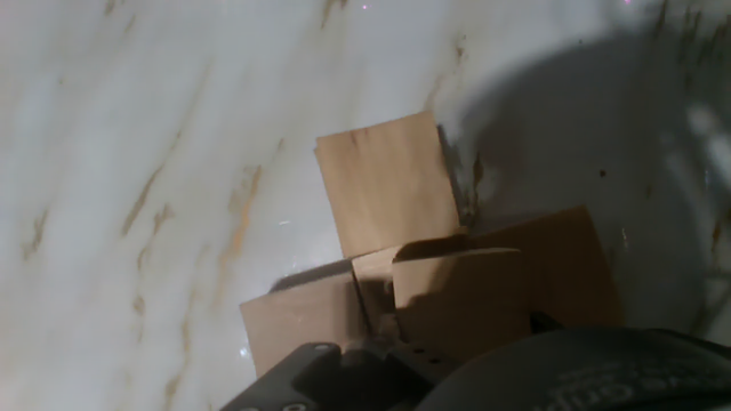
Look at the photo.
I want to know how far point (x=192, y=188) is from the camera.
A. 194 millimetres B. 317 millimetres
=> B
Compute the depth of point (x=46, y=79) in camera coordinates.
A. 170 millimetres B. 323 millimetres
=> B
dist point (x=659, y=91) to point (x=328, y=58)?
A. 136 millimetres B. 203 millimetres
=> B
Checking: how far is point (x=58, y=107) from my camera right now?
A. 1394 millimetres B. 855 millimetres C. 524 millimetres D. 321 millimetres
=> D
